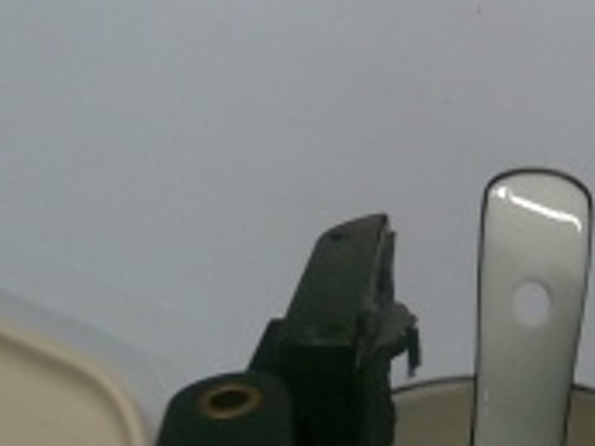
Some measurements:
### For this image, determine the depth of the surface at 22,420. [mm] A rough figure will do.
207 millimeters

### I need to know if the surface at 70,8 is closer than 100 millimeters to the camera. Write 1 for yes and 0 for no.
0

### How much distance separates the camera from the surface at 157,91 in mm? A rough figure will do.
254 millimeters

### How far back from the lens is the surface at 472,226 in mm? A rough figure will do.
211 millimeters

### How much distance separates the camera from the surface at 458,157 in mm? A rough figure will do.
223 millimeters

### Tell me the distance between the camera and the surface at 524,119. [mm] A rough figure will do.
224 millimeters

